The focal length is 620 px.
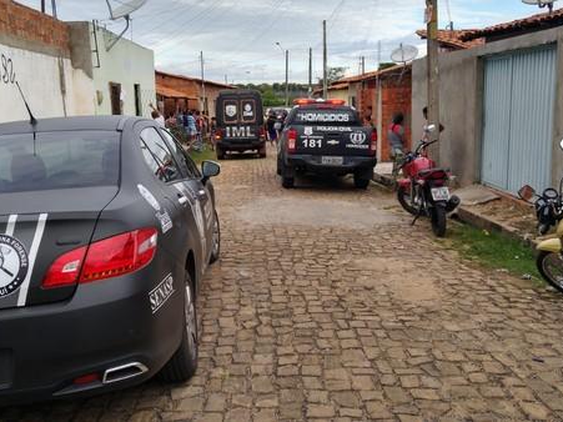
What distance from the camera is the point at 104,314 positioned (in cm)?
273

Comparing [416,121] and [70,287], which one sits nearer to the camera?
[70,287]

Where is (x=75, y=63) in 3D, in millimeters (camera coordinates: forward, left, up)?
(13819, 4593, 3299)

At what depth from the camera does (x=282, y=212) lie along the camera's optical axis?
992 centimetres

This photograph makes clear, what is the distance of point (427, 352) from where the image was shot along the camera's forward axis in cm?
421

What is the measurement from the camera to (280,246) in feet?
24.6

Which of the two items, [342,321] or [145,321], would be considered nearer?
[145,321]

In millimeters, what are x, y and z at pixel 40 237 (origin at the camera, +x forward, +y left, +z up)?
(2728, 1062, -118)

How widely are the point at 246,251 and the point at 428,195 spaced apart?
2612 mm

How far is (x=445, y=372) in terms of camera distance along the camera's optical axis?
12.8 ft

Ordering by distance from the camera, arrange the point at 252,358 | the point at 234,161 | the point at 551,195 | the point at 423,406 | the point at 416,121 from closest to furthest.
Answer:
the point at 423,406 < the point at 252,358 < the point at 551,195 < the point at 416,121 < the point at 234,161

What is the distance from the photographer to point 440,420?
10.8 ft

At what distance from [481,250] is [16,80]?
25.3ft

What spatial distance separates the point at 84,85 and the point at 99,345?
12.2 metres

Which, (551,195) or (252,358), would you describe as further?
(551,195)

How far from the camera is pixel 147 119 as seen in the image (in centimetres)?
473

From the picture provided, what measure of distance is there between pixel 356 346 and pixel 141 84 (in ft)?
57.5

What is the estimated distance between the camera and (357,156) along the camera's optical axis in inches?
471

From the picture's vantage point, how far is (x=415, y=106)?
13.9 metres

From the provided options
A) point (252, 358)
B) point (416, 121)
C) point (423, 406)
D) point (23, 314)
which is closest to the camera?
point (23, 314)

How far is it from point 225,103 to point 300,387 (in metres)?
18.9

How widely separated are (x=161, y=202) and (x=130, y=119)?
1.04 m

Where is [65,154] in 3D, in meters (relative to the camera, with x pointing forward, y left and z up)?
(3.65, 1.27, 0.33)
